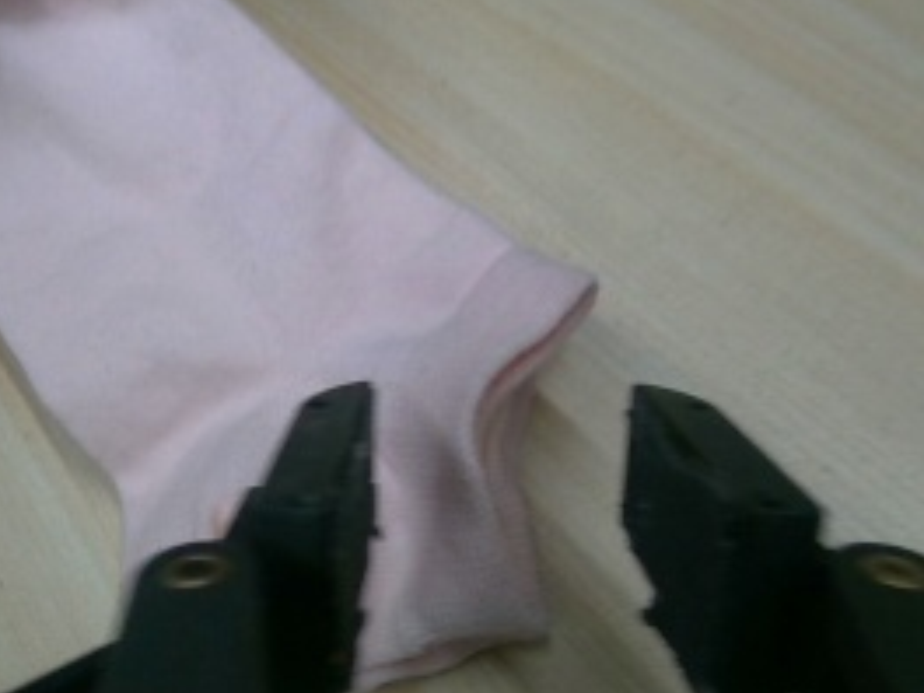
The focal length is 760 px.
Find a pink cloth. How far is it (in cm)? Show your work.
Position in the image: (208, 253)
Edges: (94, 453), (352, 121)
Span in pixels = √((352 - 94)² + (453 - 121)²) = 420 px
Real span ≈ 8.8 cm
Distance from the camera = focal length × real span / span in pixels = 760 × 8.8 / 420 = 15.9 cm
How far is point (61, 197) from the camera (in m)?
0.173
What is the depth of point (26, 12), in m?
0.189
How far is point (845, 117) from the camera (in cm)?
15.6
